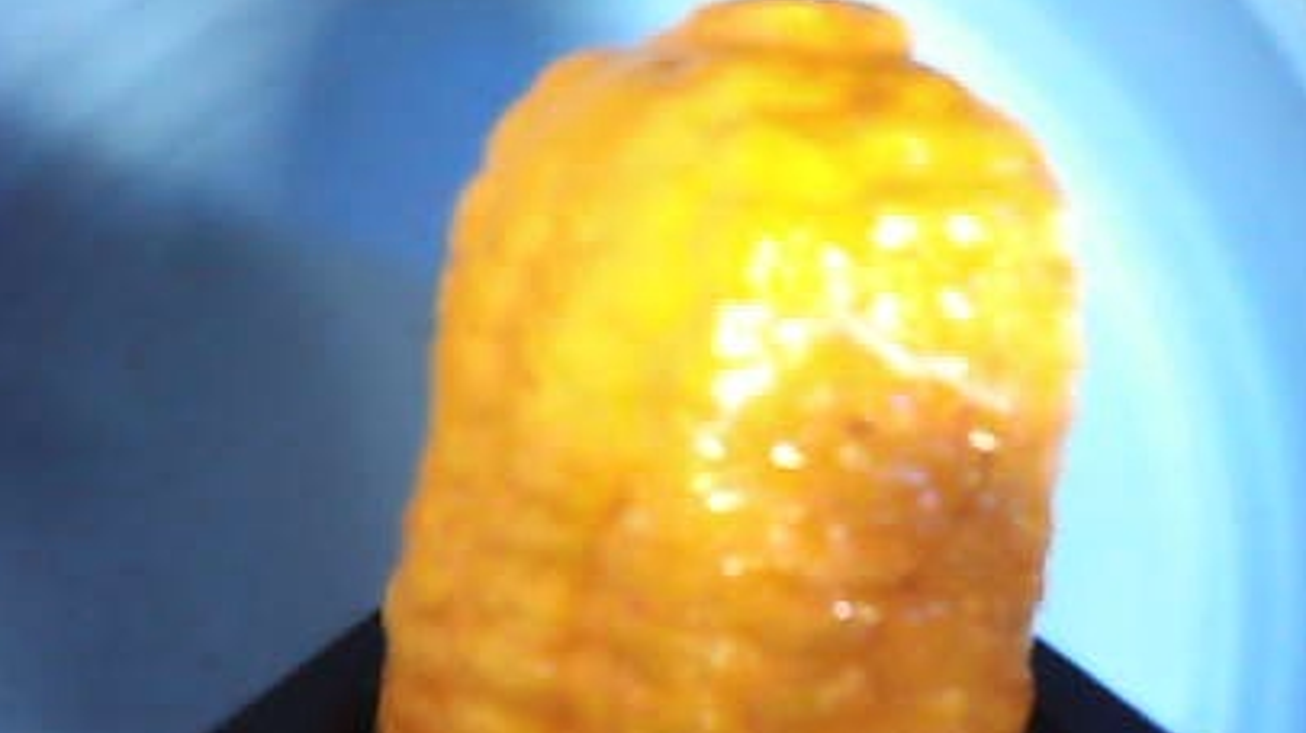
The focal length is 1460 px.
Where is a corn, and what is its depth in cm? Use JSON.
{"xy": [722, 554], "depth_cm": 8.0}
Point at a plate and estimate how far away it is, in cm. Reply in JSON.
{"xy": [14, 326], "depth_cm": 15.5}
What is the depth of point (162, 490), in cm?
16.4
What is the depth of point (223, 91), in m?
0.17
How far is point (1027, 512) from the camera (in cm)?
9.0
